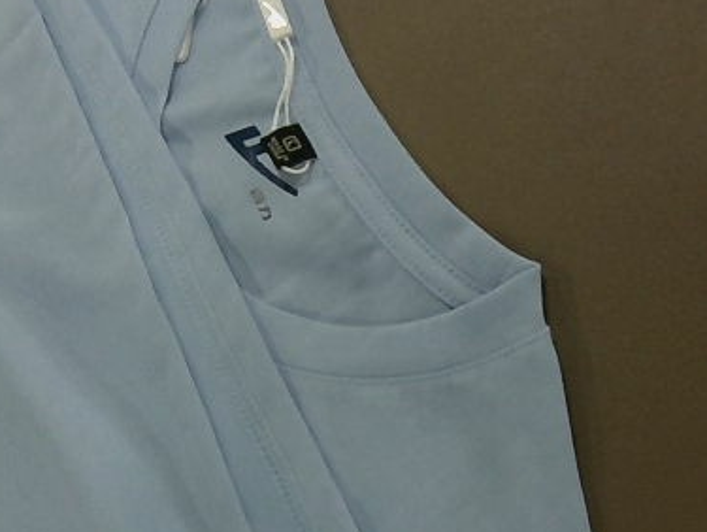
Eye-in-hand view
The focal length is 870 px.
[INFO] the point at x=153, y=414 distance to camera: 307 mm
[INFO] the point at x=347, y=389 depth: 281 mm
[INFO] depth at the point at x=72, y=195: 335 mm
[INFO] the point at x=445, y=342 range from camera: 271 mm
